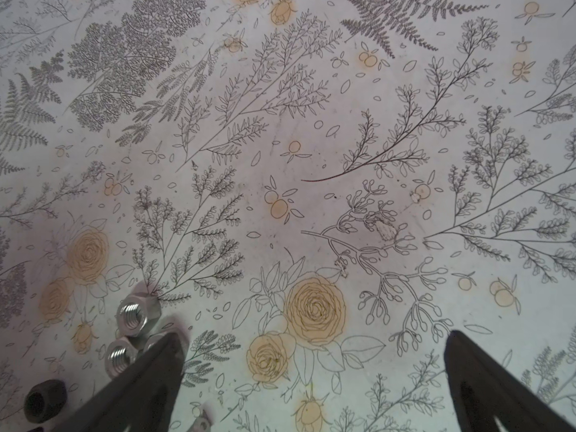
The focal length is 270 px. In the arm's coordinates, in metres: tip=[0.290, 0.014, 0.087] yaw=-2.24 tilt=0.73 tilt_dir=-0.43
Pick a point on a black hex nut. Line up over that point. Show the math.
Black hex nut: at (44, 400)
Going straight down, the gripper lands at: (340, 315)
Error right in the picture ≈ -0.202 m
Error up in the picture ≈ -0.057 m
Picture right, in the arm's axes = (cos(yaw), sin(yaw)) = (cos(-2.24), sin(-2.24)) = (-0.620, -0.784)
Picture up, in the arm's axes = (-sin(yaw), cos(yaw)) = (0.784, -0.620)
Move = error right × picture right + error up × picture up = -0.202 × (-0.620, -0.784) + (-0.057) × (0.784, -0.620) = (0.081, 0.194) m
New position = tip + move = (0.290, 0.014) + (0.081, 0.194) = (0.371, 0.208) m
Distance to move = √(0.081² + 0.194²) = 0.210 m
Lined up already (within 0.02 m)? 0.210 ≥ 0.02, so no
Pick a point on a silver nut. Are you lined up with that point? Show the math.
Silver nut: at (138, 315)
Going straight down, the gripper lands at: (340, 315)
Error right in the picture ≈ -0.139 m
Error up in the picture ≈ -0.004 m
Picture right, in the arm's axes = (cos(yaw), sin(yaw)) = (cos(-2.24), sin(-2.24)) = (-0.620, -0.784)
Picture up, in the arm's axes = (-sin(yaw), cos(yaw)) = (0.784, -0.620)
Move = error right × picture right + error up × picture up = -0.139 × (-0.620, -0.784) + (-0.004) × (0.784, -0.620) = (0.083, 0.111) m
New position = tip + move = (0.290, 0.014) + (0.083, 0.111) = (0.373, 0.125) m
Distance to move = √(0.083² + 0.111²) = 0.139 m
Lined up (within 0.02 m)? 0.139 ≥ 0.02, so no
